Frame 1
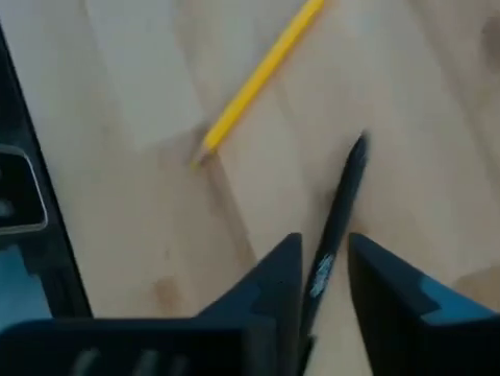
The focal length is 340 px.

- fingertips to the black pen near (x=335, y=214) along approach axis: 5.6 centimeters.
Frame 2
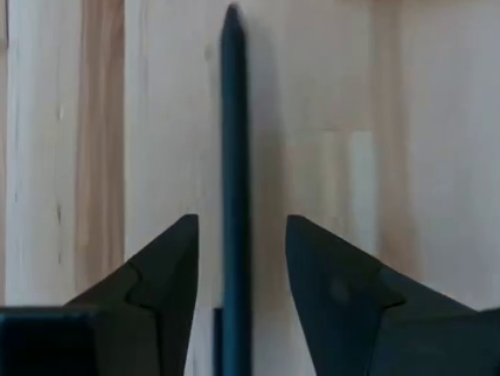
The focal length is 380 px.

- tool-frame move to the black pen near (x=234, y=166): 0.3 centimeters left, 1.1 centimeters up, 2.6 centimeters forward.
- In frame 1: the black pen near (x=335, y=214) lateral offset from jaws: 0.8 centimeters right.
